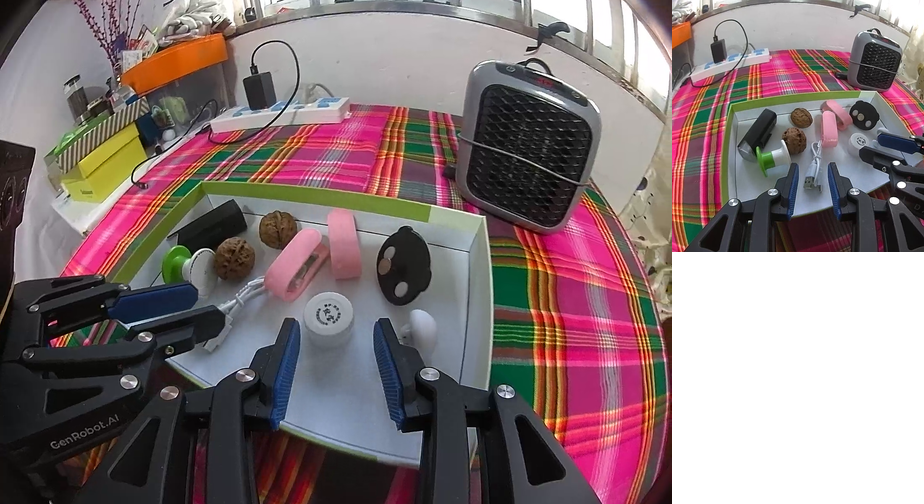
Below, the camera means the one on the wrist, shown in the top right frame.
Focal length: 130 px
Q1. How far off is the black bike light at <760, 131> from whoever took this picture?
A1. ~146 mm

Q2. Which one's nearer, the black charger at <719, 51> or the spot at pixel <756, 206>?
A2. the spot at pixel <756, 206>

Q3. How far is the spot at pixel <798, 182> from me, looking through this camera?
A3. ~135 mm

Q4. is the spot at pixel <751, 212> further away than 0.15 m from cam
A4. no

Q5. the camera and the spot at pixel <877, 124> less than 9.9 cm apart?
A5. no

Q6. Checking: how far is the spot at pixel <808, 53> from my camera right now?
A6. ~410 mm

